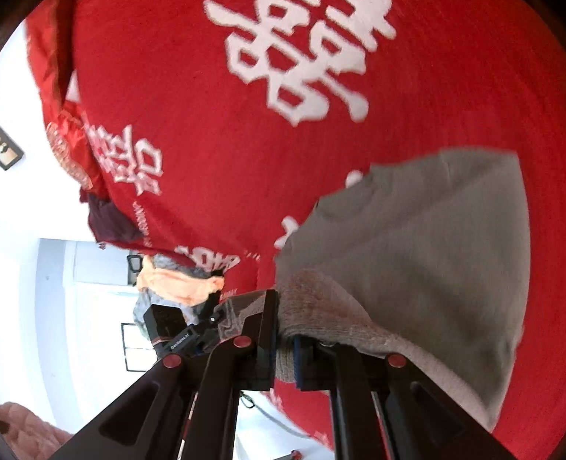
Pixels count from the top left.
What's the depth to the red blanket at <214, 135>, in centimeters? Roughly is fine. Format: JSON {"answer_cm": 32}
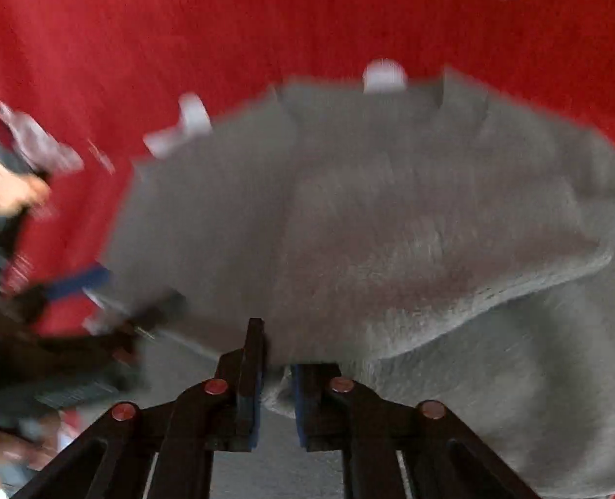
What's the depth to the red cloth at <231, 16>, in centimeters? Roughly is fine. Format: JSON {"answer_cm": 17}
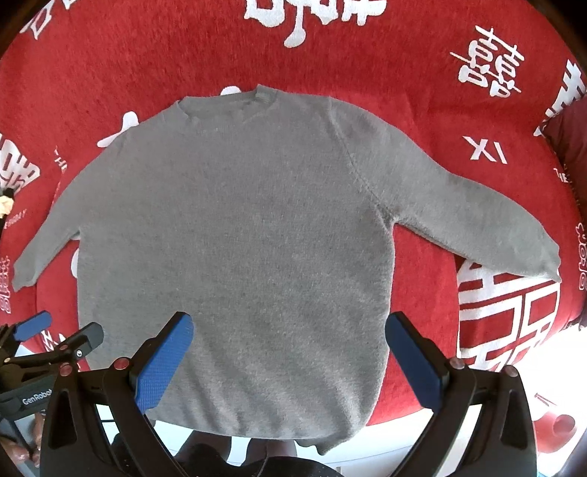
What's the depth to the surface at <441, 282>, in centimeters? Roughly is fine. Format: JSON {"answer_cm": 24}
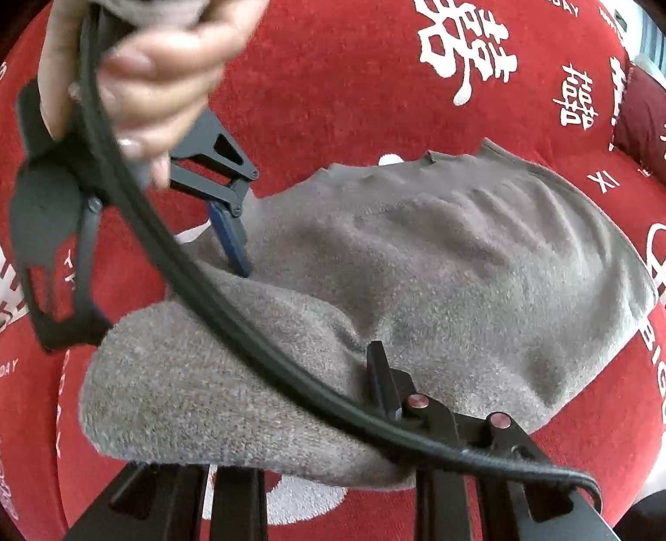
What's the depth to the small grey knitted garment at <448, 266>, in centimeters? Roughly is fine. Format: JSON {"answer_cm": 15}
